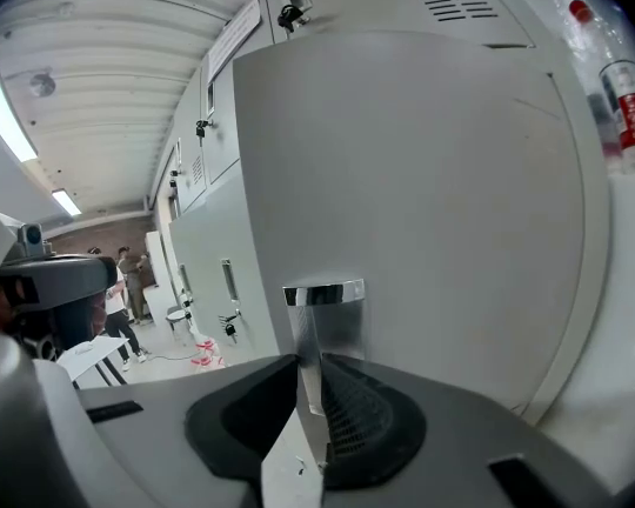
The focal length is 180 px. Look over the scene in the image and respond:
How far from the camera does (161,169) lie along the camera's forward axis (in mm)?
2147

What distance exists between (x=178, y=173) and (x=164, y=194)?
3713 mm

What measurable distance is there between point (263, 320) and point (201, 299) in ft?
0.989

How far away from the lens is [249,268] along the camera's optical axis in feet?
1.024

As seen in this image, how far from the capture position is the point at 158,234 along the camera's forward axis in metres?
2.941

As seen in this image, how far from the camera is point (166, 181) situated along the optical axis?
2.417 meters

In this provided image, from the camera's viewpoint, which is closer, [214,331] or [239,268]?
[239,268]

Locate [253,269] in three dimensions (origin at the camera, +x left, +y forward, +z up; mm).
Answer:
(116, 307, -28)

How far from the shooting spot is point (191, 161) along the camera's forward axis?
42.5cm

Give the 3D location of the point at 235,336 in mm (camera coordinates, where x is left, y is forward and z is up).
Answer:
(225, 429, -229)

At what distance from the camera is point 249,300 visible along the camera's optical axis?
337 millimetres

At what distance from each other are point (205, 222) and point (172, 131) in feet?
7.450

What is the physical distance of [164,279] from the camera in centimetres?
298.5

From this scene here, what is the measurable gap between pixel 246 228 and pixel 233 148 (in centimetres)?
15.8

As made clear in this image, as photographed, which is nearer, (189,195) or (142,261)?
(189,195)

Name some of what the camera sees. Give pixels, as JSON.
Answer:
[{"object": "clear bottle", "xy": [632, 115]}, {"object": "chrome handle", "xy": [325, 305]}, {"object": "locker door", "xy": [432, 179]}]

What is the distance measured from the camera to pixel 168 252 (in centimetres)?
307.7

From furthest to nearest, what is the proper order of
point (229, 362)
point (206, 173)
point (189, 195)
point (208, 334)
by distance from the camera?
point (229, 362) > point (208, 334) > point (189, 195) > point (206, 173)
